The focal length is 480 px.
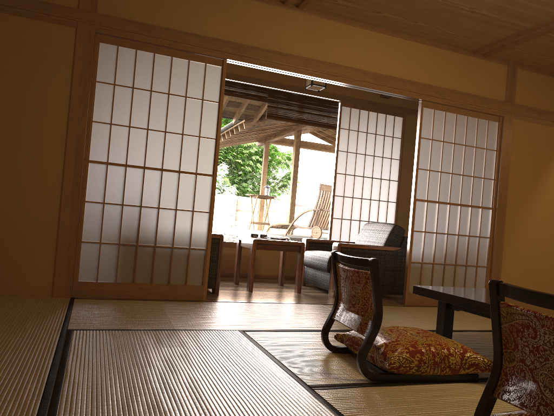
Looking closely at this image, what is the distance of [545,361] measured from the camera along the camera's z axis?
52.3 inches

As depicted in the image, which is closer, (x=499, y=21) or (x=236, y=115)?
(x=499, y=21)

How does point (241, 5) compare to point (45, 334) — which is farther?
point (241, 5)

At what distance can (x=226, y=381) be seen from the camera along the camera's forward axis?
6.45 ft

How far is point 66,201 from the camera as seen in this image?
343 cm

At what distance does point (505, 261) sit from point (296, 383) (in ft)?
12.0

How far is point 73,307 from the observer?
10.4 feet

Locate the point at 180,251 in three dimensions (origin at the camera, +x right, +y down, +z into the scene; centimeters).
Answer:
(-128, 45, 637)

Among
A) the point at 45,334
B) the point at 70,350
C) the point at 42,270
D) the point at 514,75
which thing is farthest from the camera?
the point at 514,75

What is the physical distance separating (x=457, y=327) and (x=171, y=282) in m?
3.91

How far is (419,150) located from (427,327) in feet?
5.82

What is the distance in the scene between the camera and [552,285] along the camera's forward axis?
5136 millimetres

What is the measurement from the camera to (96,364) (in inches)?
80.3

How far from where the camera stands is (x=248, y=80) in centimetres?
563

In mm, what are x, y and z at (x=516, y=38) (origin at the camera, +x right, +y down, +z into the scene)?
(2157, -1606, 4312)

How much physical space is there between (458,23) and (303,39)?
4.39ft

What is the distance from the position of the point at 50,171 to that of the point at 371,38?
2914 millimetres

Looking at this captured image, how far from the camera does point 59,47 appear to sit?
3.41 m

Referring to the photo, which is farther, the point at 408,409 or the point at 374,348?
the point at 374,348

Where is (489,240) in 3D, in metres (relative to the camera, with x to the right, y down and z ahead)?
(2.15, 0.23, 4.85)

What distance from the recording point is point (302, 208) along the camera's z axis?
1257 centimetres

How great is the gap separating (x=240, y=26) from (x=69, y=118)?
152cm

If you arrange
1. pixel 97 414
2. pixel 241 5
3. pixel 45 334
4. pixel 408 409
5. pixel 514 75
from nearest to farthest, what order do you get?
pixel 97 414 → pixel 408 409 → pixel 45 334 → pixel 241 5 → pixel 514 75
